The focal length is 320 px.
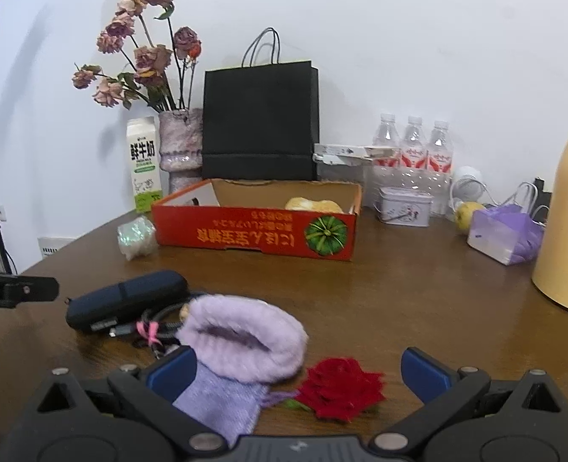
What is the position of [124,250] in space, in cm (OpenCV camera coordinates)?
(-24.5, 2.4, 44.0)

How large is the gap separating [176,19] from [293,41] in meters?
0.348

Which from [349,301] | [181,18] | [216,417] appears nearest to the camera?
[216,417]

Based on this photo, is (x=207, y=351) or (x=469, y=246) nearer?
(x=207, y=351)

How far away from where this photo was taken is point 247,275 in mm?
399

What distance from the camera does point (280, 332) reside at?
8.07 inches

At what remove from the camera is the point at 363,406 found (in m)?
0.173

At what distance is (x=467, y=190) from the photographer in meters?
0.605

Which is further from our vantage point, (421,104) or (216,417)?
(421,104)

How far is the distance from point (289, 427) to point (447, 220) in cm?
60.6

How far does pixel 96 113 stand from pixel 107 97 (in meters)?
0.365

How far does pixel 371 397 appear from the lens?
0.177 metres

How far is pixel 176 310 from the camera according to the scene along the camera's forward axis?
31.7 centimetres

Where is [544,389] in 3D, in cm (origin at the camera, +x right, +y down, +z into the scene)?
(7.4, 4.2, 5.7)

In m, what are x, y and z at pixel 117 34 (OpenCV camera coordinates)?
(-0.351, -0.429, 0.504)

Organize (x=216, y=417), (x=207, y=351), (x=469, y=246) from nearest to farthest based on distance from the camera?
(x=216, y=417), (x=207, y=351), (x=469, y=246)

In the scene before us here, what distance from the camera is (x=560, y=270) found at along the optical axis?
29.8 centimetres

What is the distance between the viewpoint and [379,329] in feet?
0.944

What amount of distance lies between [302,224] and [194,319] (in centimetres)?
23.8

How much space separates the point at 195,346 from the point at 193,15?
0.843 metres

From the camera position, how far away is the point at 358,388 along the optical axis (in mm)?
180

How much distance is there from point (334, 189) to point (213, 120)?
1.010ft
